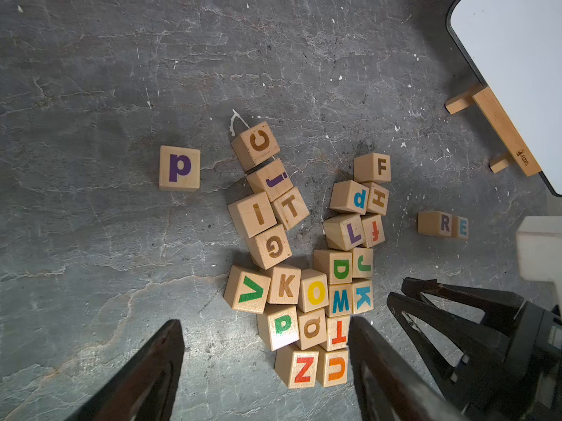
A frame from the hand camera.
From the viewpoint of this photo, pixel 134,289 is 18.5 centimeters away.
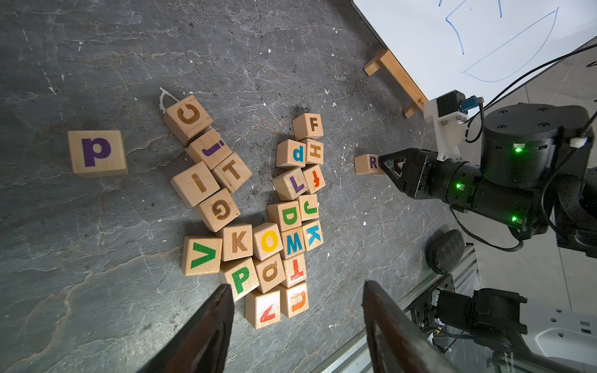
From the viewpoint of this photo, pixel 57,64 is 17.1 centimeters away.
